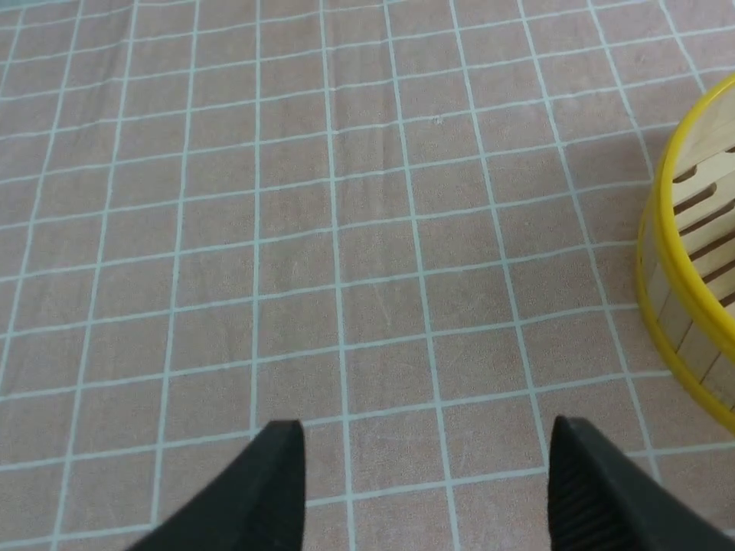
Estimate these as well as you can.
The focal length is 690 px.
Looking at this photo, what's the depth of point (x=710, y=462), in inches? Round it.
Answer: roughly 12 inches
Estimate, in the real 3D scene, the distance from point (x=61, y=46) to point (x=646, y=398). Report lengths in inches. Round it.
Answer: roughly 19 inches
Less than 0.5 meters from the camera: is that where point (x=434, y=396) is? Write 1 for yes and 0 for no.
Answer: 1
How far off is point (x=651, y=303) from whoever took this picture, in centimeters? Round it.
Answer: roughly 34 centimeters
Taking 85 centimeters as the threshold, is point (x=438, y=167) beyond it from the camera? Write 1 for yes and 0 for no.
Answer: 0
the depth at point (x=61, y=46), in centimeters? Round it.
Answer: roughly 55 centimeters
